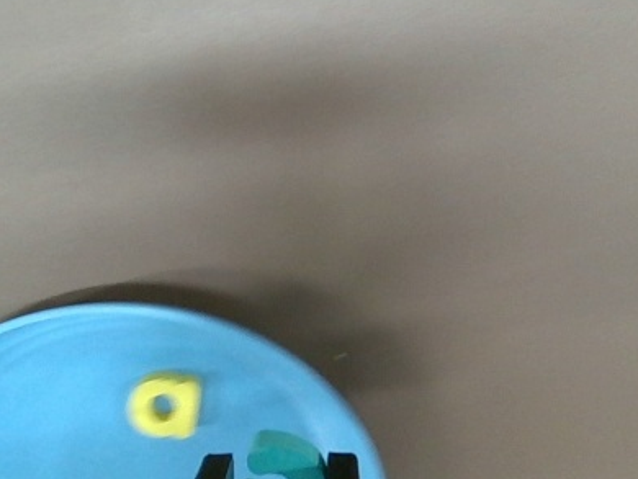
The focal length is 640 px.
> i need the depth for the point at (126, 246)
Estimated at 23.2 centimeters.
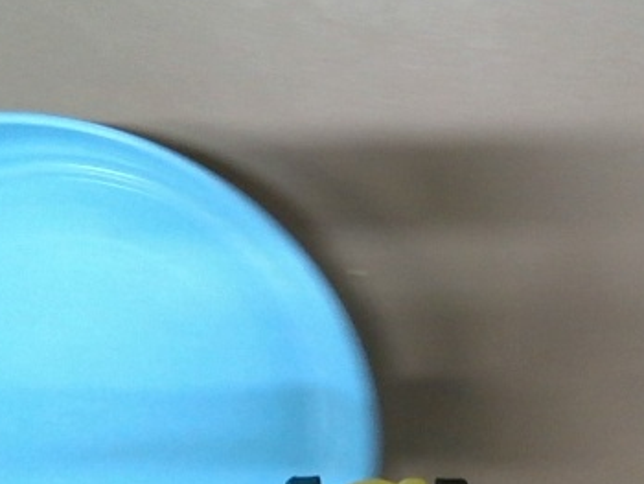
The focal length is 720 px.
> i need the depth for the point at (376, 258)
Estimated at 22.9 centimeters.
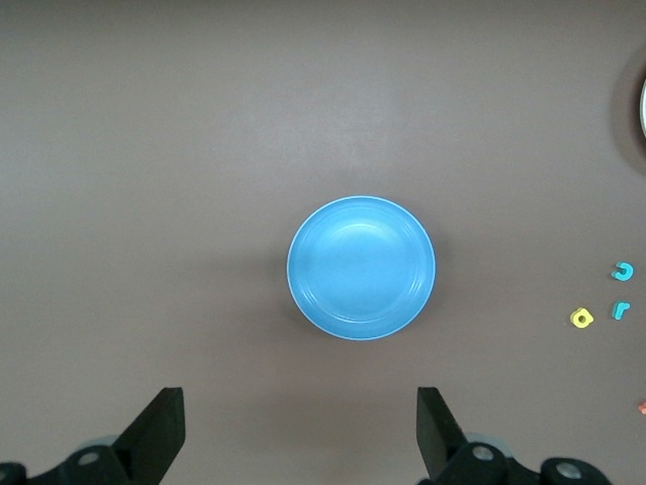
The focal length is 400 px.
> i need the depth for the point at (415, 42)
Estimated at 50.7 centimeters.
